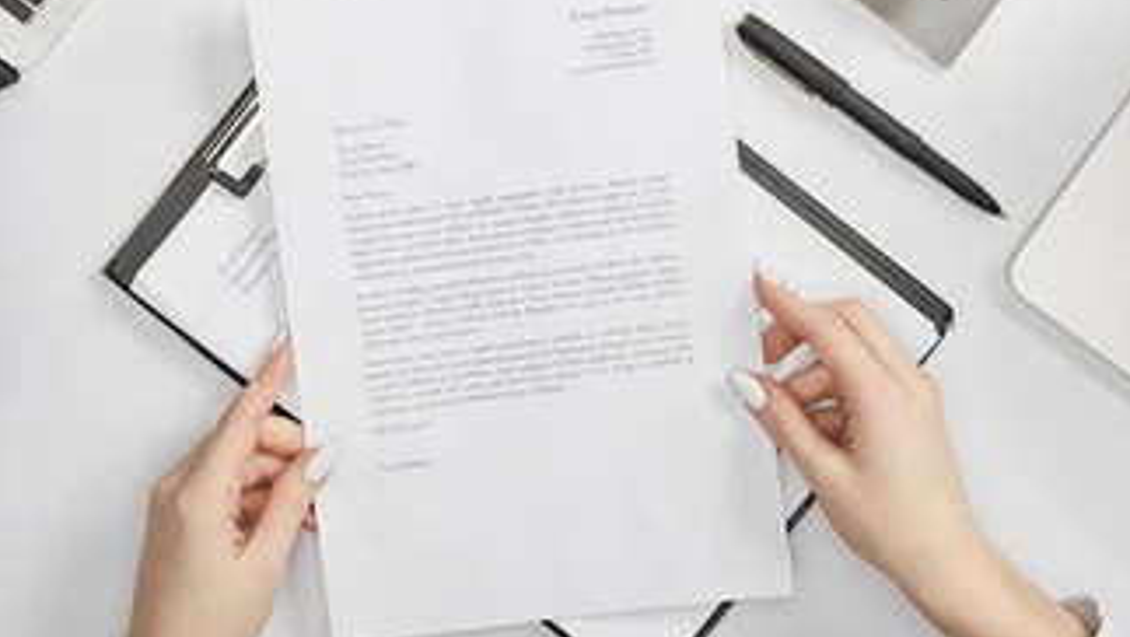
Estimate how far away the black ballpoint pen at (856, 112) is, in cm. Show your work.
Opposite edges: (739, 20), (1001, 217)
Physical span across the view ≈ 18.2 cm
Span in the image = sqrt((1001 - 739)^2 + (217 - 20)^2) = 328 px
Focal length ≈ 1570 px
Depth = focal length * physical span / span in the image = 1570 * 18.2 / 328 = 87.1 cm
